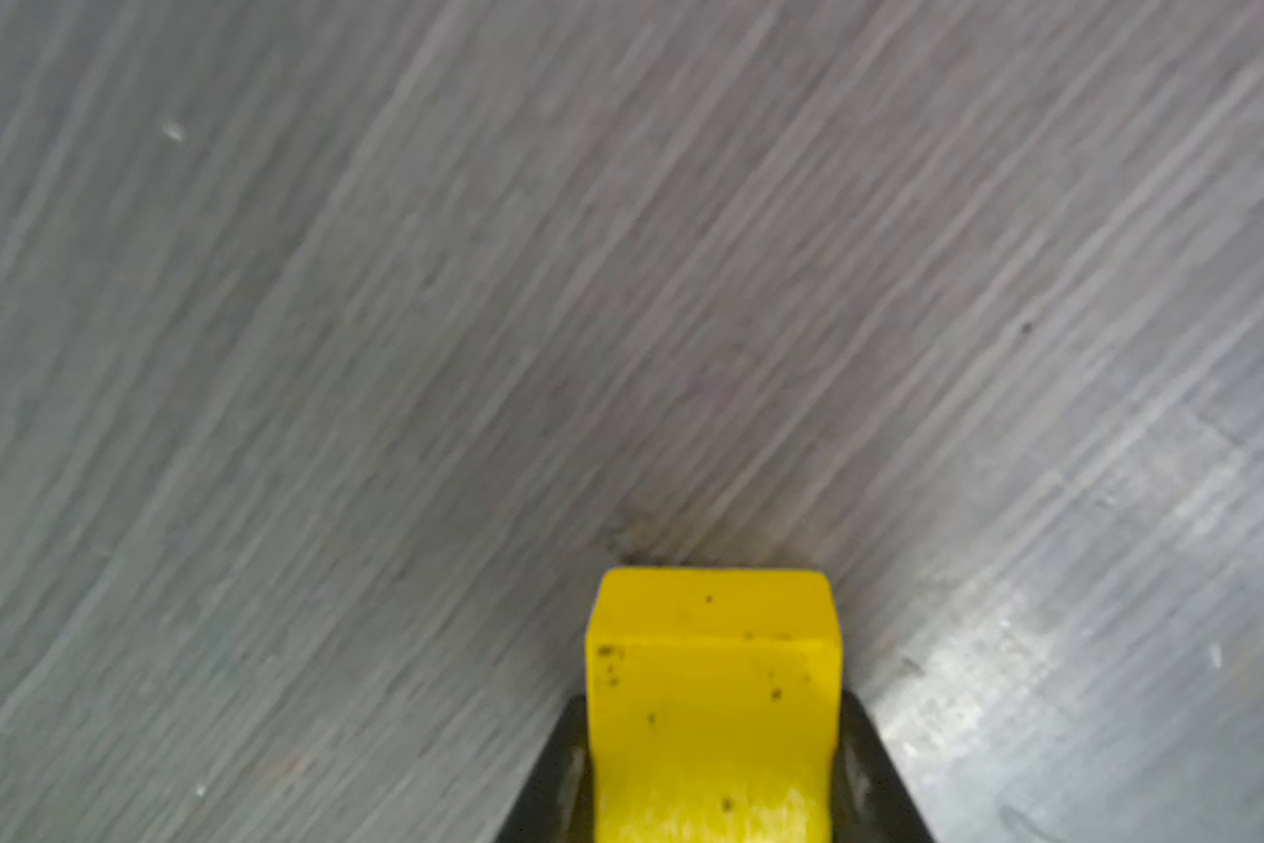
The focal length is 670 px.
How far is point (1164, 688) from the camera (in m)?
0.09
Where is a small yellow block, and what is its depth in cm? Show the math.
Location: (710, 648)
Opposite edges: (592, 753), (833, 753)
Span in the image = 833 − 592 = 241 px
Physical span ≈ 2.8 cm
Distance = focal length × physical span / span in the image = 670 × 2.8 / 241 = 7.8 cm
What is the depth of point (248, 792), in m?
0.11
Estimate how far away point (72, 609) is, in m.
0.11
